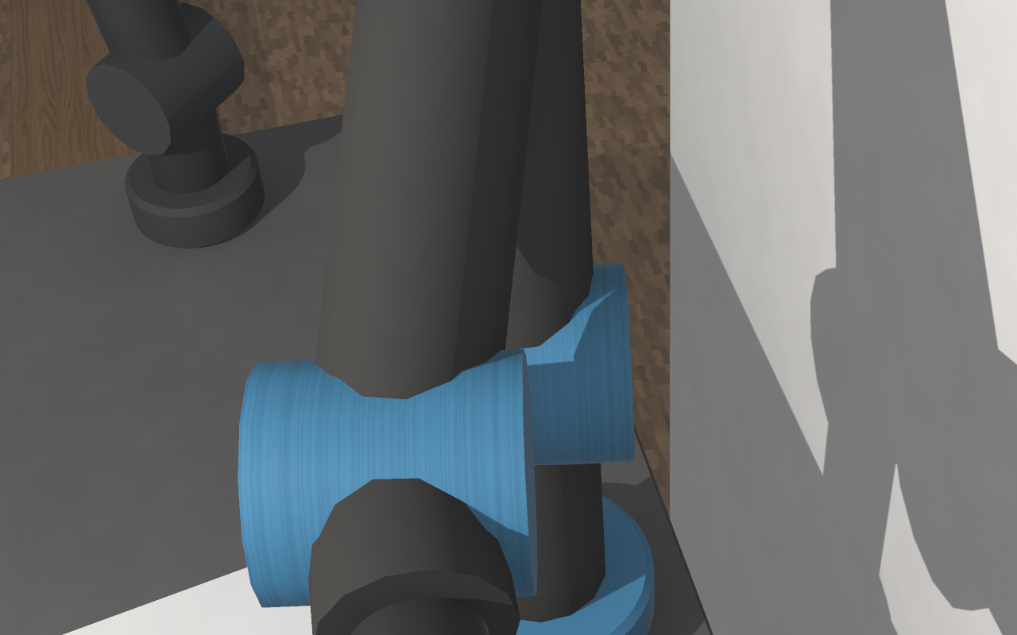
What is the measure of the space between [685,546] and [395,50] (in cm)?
106.3

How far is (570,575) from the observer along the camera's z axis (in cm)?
80.5

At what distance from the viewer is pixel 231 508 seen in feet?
3.074

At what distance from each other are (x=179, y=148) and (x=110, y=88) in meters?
0.060

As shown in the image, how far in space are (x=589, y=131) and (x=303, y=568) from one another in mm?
1728

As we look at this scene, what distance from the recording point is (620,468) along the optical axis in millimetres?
938

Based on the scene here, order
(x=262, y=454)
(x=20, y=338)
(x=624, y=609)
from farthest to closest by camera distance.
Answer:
(x=20, y=338)
(x=624, y=609)
(x=262, y=454)

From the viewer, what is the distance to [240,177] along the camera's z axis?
1.091 metres

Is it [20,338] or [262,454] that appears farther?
[20,338]

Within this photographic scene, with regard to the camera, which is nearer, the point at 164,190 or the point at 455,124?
the point at 455,124

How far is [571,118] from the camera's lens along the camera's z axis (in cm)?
66.9

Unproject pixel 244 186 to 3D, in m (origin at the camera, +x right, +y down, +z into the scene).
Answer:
(-0.174, -0.086, 1.088)

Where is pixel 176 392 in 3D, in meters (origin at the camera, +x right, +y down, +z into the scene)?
(-0.202, 0.046, 1.004)

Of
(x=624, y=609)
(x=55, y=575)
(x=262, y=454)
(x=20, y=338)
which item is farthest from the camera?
(x=20, y=338)

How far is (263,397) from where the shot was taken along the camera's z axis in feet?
1.881

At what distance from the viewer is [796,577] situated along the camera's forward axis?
1179mm

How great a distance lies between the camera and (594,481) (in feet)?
2.556

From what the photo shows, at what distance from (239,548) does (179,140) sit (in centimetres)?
28.4

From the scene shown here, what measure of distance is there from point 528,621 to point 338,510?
0.293m

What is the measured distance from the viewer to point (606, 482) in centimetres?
93.2

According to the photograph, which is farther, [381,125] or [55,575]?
[55,575]

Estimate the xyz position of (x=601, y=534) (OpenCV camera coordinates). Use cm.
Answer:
(4.6, 10.7, 81.6)

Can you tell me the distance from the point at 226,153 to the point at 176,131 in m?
0.079
